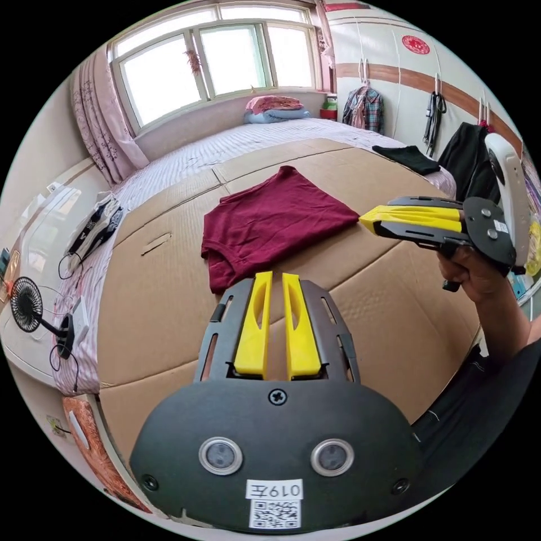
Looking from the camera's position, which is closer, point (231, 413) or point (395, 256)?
point (231, 413)

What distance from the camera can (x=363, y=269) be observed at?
27.8 centimetres

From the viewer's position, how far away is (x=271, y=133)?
1057 mm

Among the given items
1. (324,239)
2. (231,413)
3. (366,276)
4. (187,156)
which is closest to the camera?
(231,413)

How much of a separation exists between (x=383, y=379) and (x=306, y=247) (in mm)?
276

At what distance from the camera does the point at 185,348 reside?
24.0cm

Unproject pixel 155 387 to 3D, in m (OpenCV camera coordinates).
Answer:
(-0.224, 0.213, 0.201)

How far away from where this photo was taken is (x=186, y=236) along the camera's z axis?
403 mm

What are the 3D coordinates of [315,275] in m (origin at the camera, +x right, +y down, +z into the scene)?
(0.075, 0.001, 0.284)

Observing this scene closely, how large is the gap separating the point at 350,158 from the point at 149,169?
1.97 m

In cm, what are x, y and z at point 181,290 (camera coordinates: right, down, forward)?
(-20.0, 3.4, 30.7)

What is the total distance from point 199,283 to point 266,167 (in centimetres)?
56.2

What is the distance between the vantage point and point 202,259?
345 mm

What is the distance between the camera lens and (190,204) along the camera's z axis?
50.6cm

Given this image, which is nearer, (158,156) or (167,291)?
(167,291)

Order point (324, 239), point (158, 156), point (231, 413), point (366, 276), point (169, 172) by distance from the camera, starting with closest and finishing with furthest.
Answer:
1. point (231, 413)
2. point (366, 276)
3. point (324, 239)
4. point (169, 172)
5. point (158, 156)

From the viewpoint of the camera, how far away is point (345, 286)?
0.867 ft

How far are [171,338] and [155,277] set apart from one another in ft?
0.59

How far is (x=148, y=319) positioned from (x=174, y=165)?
1.41 metres

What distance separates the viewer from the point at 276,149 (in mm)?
711

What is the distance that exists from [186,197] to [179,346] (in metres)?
0.57

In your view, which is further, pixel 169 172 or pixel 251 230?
pixel 169 172

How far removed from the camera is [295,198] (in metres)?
0.38
